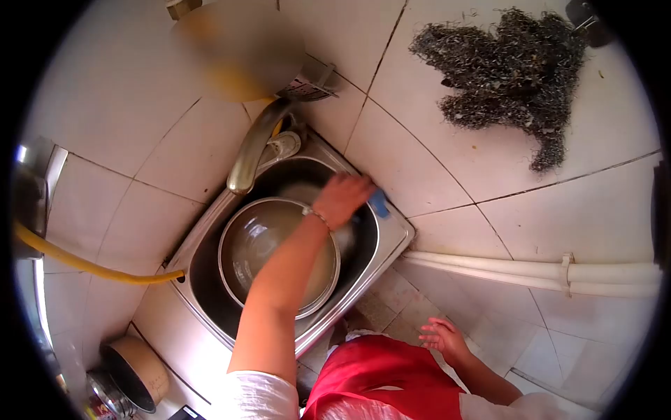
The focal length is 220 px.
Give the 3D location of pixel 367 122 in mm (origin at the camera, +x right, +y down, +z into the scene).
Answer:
(37, -138, 297)

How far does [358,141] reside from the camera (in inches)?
14.44

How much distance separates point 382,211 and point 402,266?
2.585 ft

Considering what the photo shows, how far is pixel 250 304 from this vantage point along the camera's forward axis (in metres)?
0.247

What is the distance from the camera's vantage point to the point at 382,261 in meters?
0.457

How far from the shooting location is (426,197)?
1.132 ft

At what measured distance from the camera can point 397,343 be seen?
2.059ft

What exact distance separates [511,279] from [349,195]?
13.02 inches

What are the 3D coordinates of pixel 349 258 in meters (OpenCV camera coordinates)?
(0.021, 0.113, 0.558)

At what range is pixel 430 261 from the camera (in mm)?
472

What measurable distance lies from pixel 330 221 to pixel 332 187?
6.5cm

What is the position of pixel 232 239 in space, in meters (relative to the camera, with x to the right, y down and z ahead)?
(-0.275, 0.060, 0.485)

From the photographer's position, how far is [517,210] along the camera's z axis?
0.199 meters

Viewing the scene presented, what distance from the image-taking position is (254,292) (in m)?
0.263

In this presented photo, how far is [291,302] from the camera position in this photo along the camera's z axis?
28.5cm
